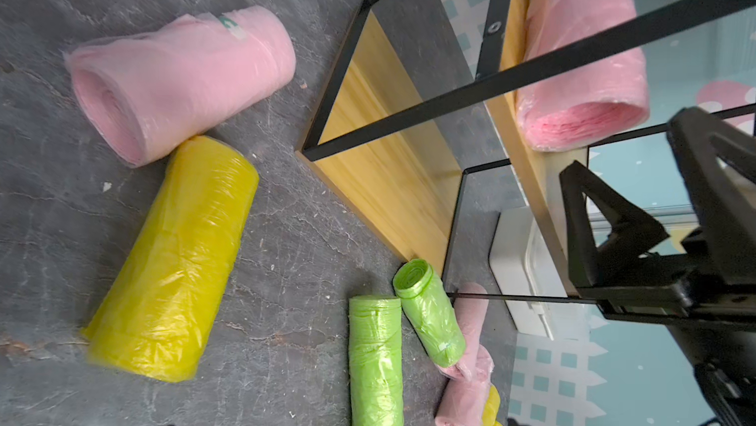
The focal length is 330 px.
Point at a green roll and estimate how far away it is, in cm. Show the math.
Position in the image: (376, 402)
Edges: (350, 372), (401, 371)
Size in the image = sqrt((401 - 350)^2 + (372 - 371)^2) = 51 px
Actual size ≈ 5.0 cm
Depth = focal length * actual size / size in the image = 330 * 5.0 / 51 = 32.4 cm
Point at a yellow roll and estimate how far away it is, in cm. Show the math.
Position in the image: (147, 331)
Edges: (131, 371), (218, 142)
Size in the image = sqrt((218 - 131)^2 + (371 - 142)^2) = 245 px
Actual size ≈ 12.8 cm
Depth = focal length * actual size / size in the image = 330 * 12.8 / 245 = 17.2 cm
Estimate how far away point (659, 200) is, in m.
0.739
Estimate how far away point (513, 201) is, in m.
0.771
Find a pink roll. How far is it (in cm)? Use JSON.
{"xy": [157, 86], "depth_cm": 17.5}
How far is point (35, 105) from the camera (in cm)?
17.6
